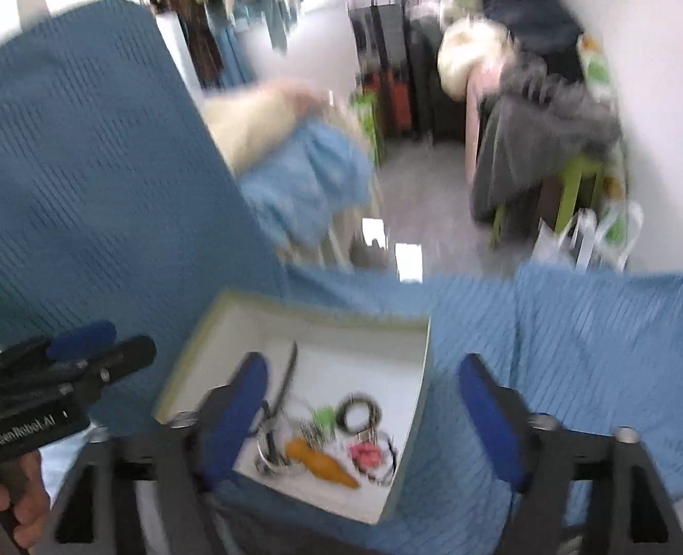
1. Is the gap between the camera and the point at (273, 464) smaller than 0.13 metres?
no
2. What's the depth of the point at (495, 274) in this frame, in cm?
92.1 centimetres
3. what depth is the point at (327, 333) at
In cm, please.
34.4 centimetres
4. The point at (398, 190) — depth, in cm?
133.6 centimetres
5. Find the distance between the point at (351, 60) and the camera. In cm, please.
179.2 centimetres
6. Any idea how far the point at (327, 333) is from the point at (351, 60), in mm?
2120 millimetres
